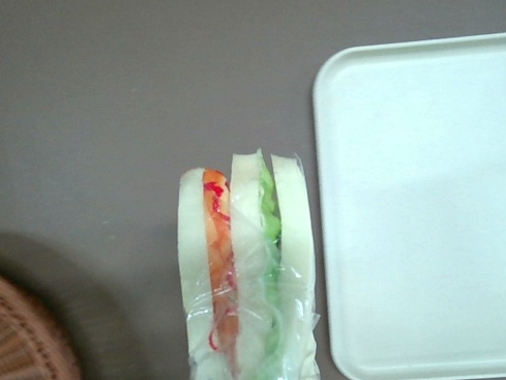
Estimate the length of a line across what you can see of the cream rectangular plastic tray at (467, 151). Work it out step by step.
Real size ~ 27.1 cm
Opposite edges: (464, 38), (483, 377)
Apparent size = sqrt((483 - 464)**2 + (377 - 38)**2) = 340 px
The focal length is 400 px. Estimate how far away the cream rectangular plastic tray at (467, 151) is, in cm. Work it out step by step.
Distance from the camera = focal length * real size / apparent size = 400 * 27.1 / 340 = 31.9 cm
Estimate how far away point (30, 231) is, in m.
0.340
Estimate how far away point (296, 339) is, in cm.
13.0
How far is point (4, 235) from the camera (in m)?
0.341
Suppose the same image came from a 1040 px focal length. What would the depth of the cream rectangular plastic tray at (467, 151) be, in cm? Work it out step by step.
Distance from the camera = focal length * real size / apparent size = 1040 * 27.1 / 340 = 82.9 cm
